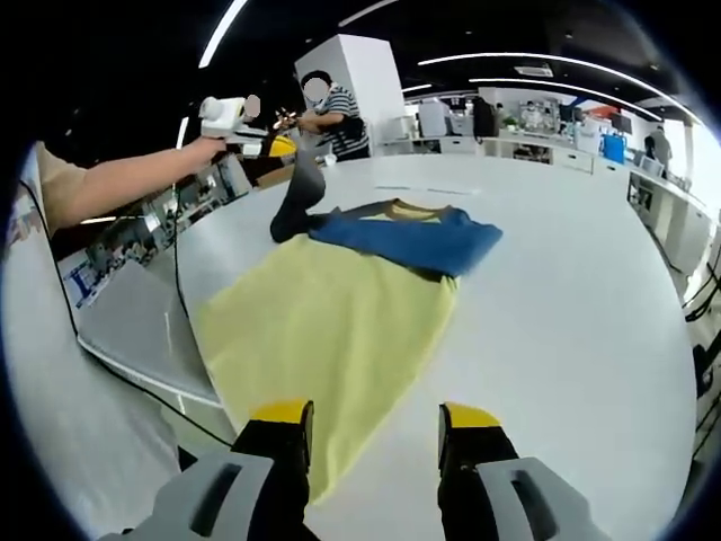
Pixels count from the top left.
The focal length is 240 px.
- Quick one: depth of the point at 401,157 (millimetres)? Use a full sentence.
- The point at 401,157 appears at a camera distance of 1076 millimetres.
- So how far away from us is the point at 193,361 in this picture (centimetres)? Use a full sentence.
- The z-distance from the camera to the point at 193,361 is 24.0 centimetres.
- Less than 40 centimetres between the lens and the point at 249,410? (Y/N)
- Y
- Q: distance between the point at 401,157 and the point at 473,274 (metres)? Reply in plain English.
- Straight-line distance, the point at 401,157 to the point at 473,274: 1.063 metres.
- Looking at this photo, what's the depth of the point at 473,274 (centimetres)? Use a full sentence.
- The distance between the lens and the point at 473,274 is 24.8 centimetres.
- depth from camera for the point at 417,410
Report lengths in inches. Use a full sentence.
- The distance between the lens and the point at 417,410 is 5.7 inches.
